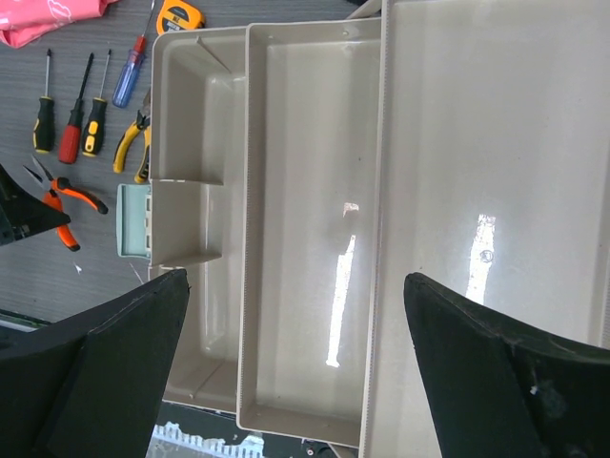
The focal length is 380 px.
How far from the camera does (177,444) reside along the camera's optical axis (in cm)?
57.2

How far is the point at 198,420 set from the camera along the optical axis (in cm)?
55.9

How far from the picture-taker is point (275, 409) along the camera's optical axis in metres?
0.389

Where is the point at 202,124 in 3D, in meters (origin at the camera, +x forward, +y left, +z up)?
(0.514, 0.134, 0.150)

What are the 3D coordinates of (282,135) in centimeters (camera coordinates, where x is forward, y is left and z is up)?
(36.9, 1.7, 9.6)

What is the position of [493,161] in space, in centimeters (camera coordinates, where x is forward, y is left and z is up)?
(27.3, -14.2, 5.2)

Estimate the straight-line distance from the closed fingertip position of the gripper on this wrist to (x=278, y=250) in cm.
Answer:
23.0

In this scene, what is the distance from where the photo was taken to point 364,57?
0.344 metres

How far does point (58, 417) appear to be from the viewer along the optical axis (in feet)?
0.233

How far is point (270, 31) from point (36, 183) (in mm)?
483

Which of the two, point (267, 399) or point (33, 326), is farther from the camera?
point (33, 326)

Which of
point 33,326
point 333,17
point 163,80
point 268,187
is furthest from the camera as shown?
point 33,326

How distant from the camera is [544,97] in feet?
0.860

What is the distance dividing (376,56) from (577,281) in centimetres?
24.7

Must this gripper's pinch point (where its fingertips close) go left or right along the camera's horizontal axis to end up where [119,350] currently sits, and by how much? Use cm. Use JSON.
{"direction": "left", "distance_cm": 4.4}

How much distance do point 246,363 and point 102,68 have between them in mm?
480

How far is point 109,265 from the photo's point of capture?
577mm

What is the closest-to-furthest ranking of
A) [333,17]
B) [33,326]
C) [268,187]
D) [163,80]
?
[268,187], [163,80], [333,17], [33,326]

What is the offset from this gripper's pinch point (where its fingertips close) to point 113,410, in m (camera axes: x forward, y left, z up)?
(-0.058, 0.044, -0.026)

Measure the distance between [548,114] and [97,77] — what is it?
581mm

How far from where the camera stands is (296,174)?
36.9 cm

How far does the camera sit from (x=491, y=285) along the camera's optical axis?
280 mm

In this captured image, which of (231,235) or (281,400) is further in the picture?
(231,235)

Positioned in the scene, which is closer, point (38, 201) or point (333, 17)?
point (333, 17)

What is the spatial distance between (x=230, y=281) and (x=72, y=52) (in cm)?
42.2

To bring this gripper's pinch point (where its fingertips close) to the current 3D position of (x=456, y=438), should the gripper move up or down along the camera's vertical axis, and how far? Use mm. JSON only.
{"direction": "down", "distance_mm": 37}

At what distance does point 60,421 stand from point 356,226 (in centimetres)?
30.7
